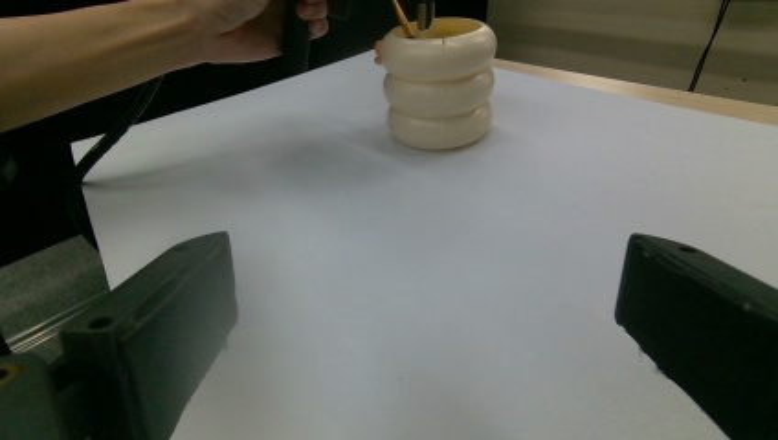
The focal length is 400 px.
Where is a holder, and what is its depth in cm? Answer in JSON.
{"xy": [439, 85], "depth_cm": 33.2}
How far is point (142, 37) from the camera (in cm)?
30.3
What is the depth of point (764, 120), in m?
0.39
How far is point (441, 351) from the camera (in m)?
0.20
